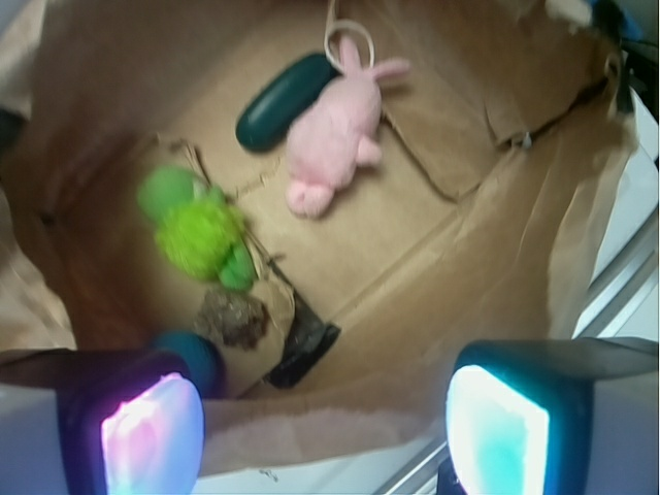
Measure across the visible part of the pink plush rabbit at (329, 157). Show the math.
Real size ≈ 8.8 cm
Opposite edges: (305, 216), (367, 67)
Size in the image = √((367 - 305)² + (216 - 67)²) = 161 px
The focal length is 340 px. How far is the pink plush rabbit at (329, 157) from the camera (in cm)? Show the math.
Distance from the camera = focal length × real size / size in the image = 340 × 8.8 / 161 = 18.6 cm
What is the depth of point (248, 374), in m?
0.196
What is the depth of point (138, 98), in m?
0.197
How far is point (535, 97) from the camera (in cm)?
16.5
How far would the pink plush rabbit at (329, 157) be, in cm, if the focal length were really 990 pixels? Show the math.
Distance from the camera = focal length × real size / size in the image = 990 × 8.8 / 161 = 54.1 cm
